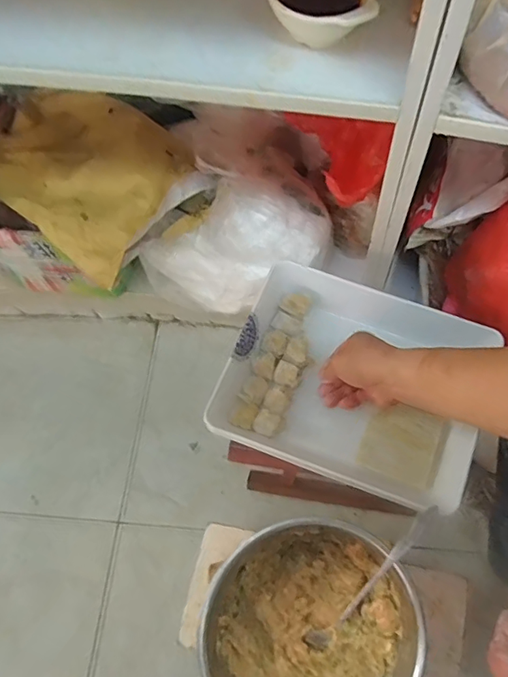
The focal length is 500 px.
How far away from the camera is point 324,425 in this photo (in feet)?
2.06

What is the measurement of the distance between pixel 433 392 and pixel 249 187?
0.47 metres

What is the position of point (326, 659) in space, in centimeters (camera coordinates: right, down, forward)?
(6.5, 29.1, 42.3)

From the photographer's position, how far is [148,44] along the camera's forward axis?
519 millimetres

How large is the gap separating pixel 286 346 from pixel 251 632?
33.2 cm

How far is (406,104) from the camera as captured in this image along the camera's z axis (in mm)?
467

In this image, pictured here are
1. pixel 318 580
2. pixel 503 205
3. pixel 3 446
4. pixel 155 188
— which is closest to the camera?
pixel 318 580

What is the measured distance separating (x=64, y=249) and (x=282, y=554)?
20.37 inches

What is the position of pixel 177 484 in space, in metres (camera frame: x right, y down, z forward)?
(-0.134, 0.268, 0.905)

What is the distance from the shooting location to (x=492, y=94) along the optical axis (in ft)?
1.54

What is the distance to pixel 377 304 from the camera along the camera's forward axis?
2.114 feet

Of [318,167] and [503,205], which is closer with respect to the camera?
[503,205]

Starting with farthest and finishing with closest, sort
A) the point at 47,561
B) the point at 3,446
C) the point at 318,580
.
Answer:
1. the point at 3,446
2. the point at 47,561
3. the point at 318,580

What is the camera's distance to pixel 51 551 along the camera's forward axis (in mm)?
857

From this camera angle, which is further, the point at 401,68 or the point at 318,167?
the point at 318,167

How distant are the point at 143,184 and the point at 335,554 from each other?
569 mm

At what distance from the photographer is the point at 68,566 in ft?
2.78

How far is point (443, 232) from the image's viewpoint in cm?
76.2

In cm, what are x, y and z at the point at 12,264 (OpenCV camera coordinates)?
(-37.7, -11.3, 85.5)

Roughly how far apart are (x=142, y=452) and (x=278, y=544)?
1.648ft

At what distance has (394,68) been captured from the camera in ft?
1.66

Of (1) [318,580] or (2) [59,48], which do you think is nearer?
(1) [318,580]

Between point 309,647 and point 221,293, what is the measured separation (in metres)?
0.55
